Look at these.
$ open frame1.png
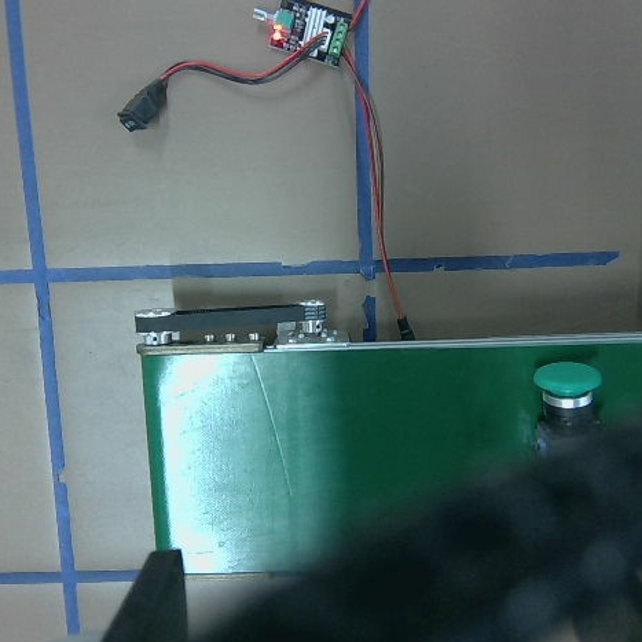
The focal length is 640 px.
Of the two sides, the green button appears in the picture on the right.
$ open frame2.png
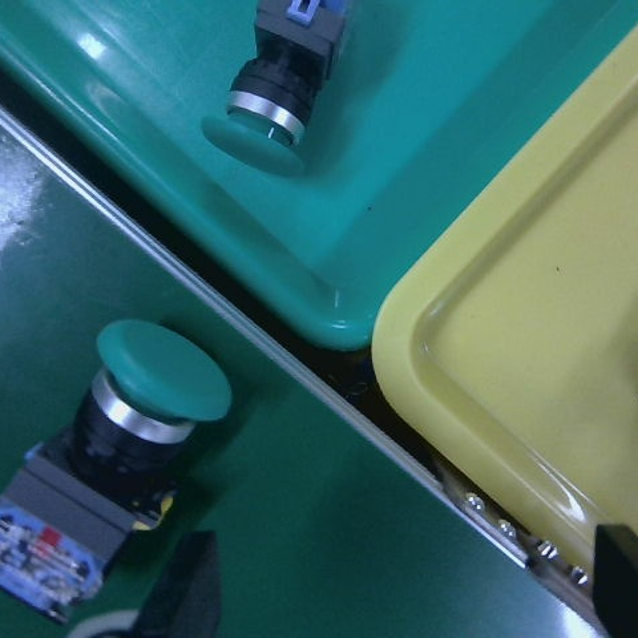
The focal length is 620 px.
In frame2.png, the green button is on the left.
